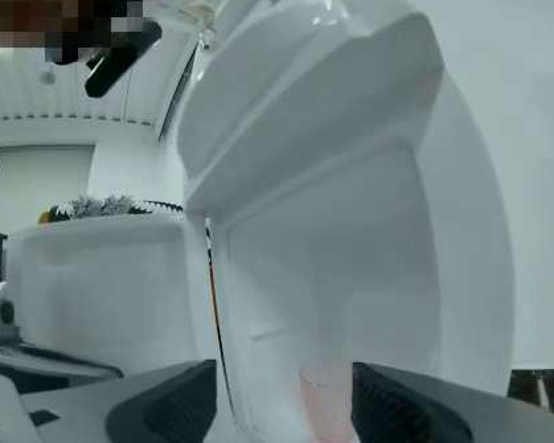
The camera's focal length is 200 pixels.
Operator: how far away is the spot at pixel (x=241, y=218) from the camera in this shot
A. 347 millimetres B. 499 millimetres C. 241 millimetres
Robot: C
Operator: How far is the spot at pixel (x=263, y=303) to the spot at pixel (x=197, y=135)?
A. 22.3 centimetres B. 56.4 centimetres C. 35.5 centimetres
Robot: A
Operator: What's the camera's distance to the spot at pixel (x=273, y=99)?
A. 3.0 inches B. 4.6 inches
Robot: B
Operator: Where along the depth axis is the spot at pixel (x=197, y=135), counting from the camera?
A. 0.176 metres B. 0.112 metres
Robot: A
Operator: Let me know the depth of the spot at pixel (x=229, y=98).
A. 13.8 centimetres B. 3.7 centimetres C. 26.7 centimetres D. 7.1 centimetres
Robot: A
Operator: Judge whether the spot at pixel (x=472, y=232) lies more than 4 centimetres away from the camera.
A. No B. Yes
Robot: B
